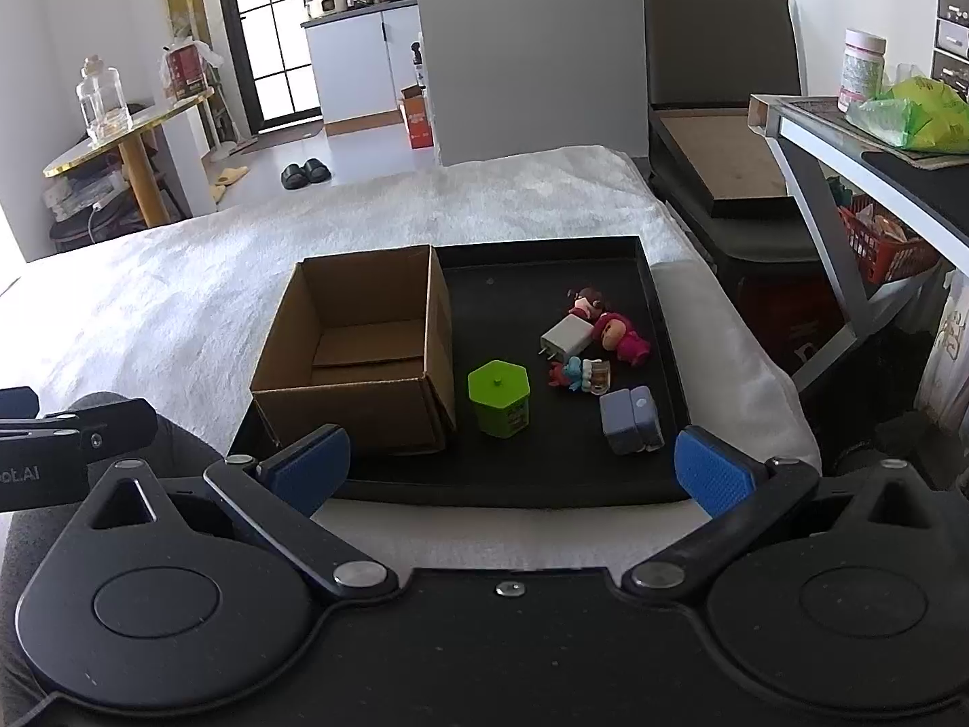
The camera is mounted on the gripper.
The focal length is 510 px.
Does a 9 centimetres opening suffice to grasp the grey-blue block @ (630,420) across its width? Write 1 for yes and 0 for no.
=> 1
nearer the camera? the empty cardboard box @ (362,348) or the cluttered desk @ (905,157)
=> cluttered desk
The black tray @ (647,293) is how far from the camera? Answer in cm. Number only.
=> 55
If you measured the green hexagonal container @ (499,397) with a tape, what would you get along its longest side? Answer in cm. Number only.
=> 7
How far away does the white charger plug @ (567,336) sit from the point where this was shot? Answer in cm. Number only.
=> 49
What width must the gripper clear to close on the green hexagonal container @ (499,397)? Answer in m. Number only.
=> 0.05
